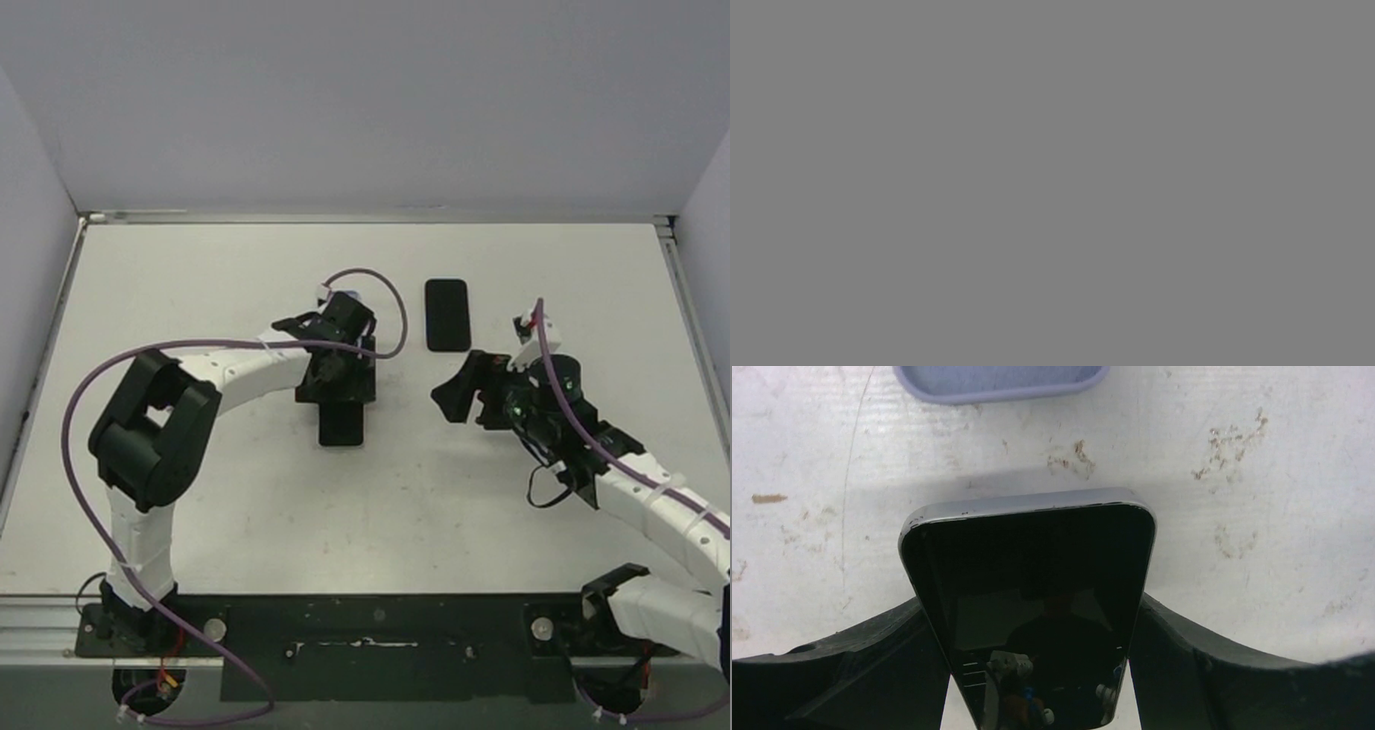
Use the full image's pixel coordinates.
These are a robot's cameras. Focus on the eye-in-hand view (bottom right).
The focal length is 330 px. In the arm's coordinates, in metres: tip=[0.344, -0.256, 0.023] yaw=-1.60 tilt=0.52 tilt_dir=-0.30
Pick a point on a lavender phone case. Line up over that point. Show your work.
Lavender phone case: pixel (1001, 381)
Going straight down, the gripper lands at: (1040, 589)
Offset right in the picture ≈ -0.012 m
Offset up in the picture ≈ 0.085 m
Picture right, in the arm's axes = (cos(yaw), sin(yaw)) = (cos(-1.60), sin(-1.60)) = (-0.029, -1.000)
Picture up, in the arm's axes = (-sin(yaw), cos(yaw)) = (1.000, -0.029)
Move = offset right · picture right + offset up · picture up = -0.012 · (-0.029, -1.000) + 0.085 · (1.000, -0.029) = (0.085, 0.010) m
Goal = tip + move = (0.344, -0.256) + (0.085, 0.010) = (0.429, -0.246) m
Length of the move = √(0.085² + 0.010²) = 0.086 m
Lined up before the move (within 0.02 m)? 0.086 ≥ 0.02, so no
